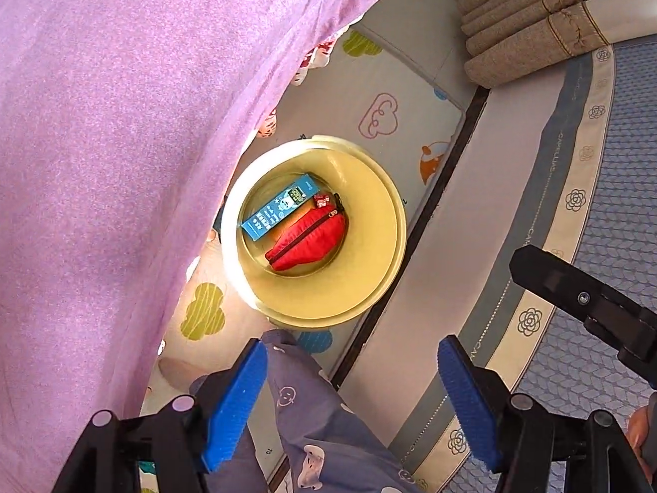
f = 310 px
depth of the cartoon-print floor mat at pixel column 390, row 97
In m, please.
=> approximately 0.70 m
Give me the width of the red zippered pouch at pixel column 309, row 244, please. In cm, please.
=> approximately 10 cm
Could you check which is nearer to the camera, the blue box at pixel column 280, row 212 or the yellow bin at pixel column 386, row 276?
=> the yellow bin
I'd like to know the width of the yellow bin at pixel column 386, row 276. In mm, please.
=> approximately 272 mm
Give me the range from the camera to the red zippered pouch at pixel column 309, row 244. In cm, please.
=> approximately 64 cm
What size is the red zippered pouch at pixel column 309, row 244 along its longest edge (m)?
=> approximately 0.20 m
